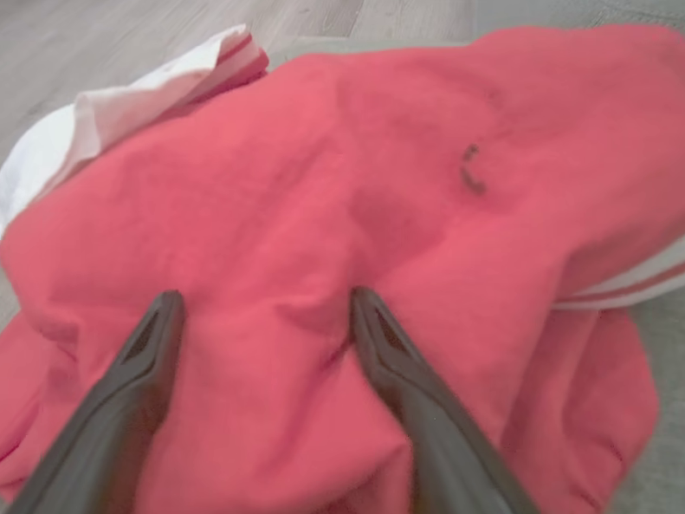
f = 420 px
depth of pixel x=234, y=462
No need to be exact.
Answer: It's about 7 centimeters away.
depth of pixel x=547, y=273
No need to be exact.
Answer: It's about 10 centimeters away.
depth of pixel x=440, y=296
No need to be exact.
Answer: It's about 10 centimeters away.
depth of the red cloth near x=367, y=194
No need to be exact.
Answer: It's about 10 centimeters away.
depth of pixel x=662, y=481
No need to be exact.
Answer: It's about 11 centimeters away.
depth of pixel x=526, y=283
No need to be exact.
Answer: It's about 10 centimeters away.
